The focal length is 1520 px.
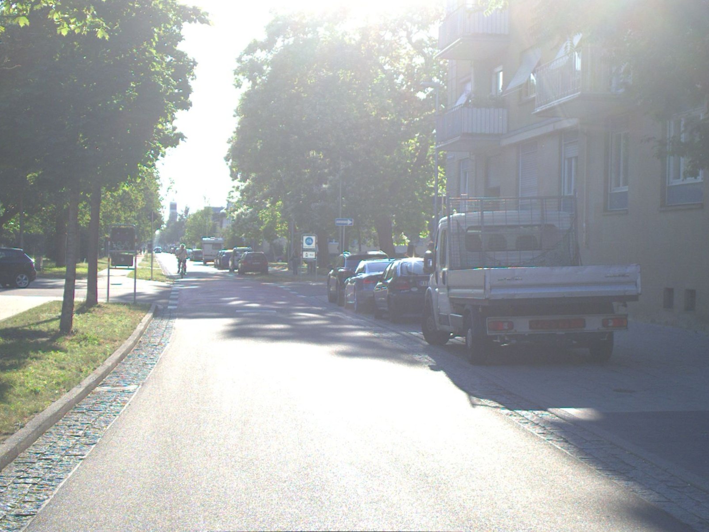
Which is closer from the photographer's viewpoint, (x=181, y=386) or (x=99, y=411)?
(x=99, y=411)

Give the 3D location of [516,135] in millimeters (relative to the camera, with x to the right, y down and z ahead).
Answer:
(4604, -3679, 43276)

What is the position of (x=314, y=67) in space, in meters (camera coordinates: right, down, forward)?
(-1.89, -9.44, 72.56)

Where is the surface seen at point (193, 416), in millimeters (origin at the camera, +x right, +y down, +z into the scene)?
(-1463, 1356, 13807)

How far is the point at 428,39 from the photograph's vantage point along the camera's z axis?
2934 inches

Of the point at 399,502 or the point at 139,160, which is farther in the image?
the point at 139,160

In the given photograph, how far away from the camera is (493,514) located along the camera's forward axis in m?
8.68

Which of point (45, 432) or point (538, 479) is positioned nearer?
point (538, 479)

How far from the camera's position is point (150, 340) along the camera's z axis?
25.1 m

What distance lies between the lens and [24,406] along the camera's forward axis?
13600 mm

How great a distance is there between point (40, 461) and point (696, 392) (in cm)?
889

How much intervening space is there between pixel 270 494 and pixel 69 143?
14654 mm

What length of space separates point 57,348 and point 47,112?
14.6ft

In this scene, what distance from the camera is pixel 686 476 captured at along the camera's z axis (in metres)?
10.9

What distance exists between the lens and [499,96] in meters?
44.5

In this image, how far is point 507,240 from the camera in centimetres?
2345

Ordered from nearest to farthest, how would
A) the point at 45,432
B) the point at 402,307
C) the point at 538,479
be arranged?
the point at 538,479
the point at 45,432
the point at 402,307

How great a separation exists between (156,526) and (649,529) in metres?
2.75

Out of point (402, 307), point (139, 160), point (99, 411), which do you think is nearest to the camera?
point (99, 411)

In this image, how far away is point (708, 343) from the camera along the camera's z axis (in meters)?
24.7

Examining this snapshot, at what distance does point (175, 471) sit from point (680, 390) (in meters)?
8.72

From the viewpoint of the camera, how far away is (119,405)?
1476 centimetres

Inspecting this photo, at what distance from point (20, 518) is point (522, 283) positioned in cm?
1233
